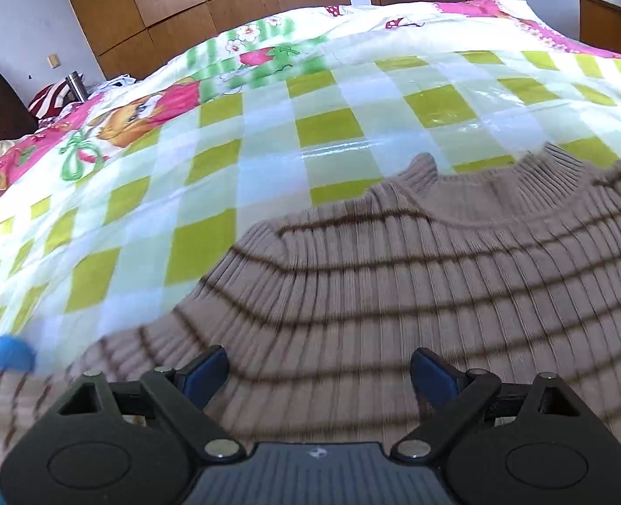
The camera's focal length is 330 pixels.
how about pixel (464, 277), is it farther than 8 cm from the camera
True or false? True.
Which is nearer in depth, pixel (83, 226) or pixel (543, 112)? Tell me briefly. Depth-wise, of pixel (83, 226) and pixel (543, 112), the nearer is pixel (543, 112).
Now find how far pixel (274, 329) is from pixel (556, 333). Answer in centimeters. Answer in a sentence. A straight line from pixel (556, 333) to pixel (274, 329) would be 14.3 cm long.
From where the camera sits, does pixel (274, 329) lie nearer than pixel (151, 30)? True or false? True.
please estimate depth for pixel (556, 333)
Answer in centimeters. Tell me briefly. The photo places pixel (556, 333) at a depth of 12.4 cm.
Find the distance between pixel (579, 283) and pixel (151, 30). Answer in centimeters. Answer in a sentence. The direct distance between pixel (579, 283) and pixel (151, 30) works out to 228.5 cm.
